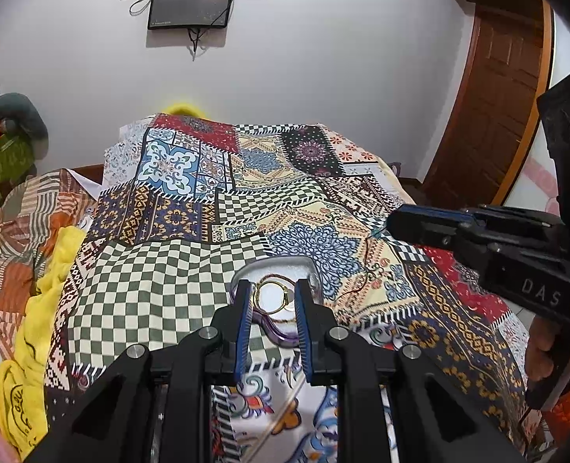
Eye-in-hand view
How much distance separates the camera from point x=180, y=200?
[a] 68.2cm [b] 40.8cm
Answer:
[b] 40.8cm
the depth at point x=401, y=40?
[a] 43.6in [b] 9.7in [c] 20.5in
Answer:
[a] 43.6in
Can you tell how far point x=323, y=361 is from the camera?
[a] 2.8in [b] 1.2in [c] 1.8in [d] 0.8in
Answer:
[a] 2.8in
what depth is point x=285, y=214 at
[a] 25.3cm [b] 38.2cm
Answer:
[b] 38.2cm
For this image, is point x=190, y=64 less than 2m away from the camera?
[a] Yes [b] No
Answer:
[a] Yes
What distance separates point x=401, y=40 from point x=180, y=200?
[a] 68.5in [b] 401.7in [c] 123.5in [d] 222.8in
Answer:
[a] 68.5in
